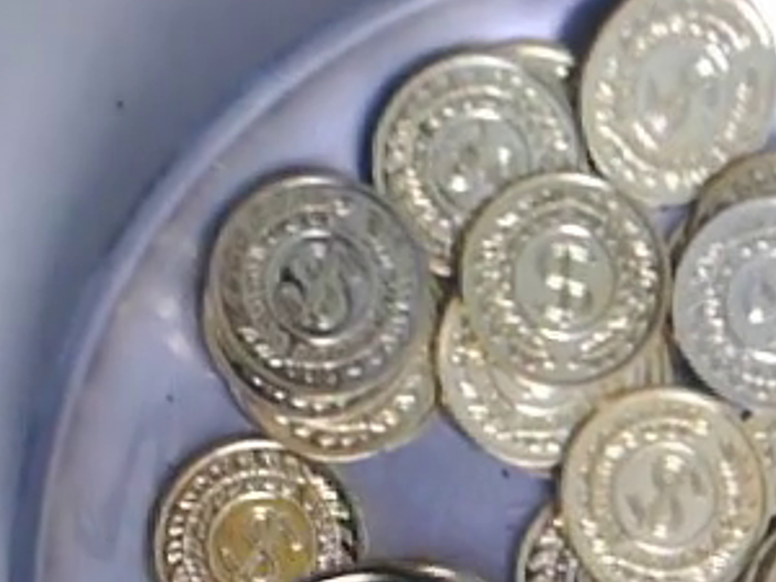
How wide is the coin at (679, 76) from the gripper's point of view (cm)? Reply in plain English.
The breadth of the coin at (679, 76) is about 3.3 centimeters.
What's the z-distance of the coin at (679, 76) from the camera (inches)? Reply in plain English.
Along the camera's viewing axis, the coin at (679, 76) is 8.0 inches out.
